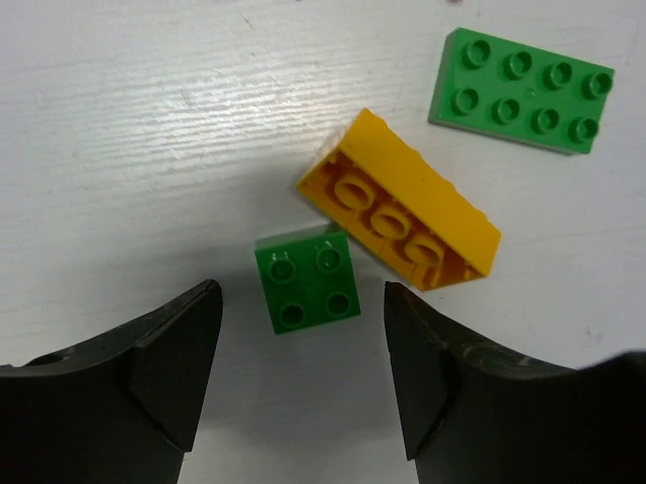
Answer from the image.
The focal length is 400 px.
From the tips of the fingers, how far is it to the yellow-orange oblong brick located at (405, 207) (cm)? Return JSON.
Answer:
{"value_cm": 5.3}
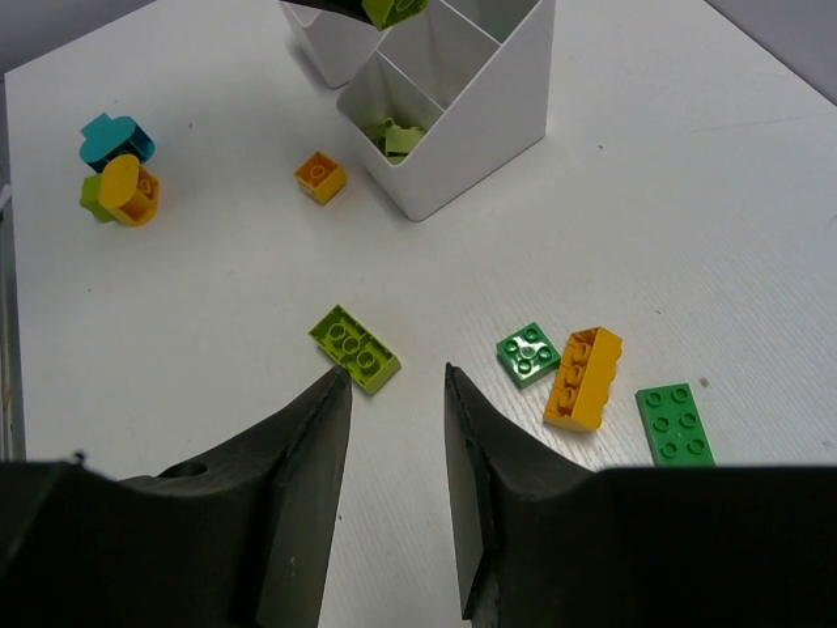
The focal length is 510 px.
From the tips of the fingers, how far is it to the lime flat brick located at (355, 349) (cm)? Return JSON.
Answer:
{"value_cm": 23.3}
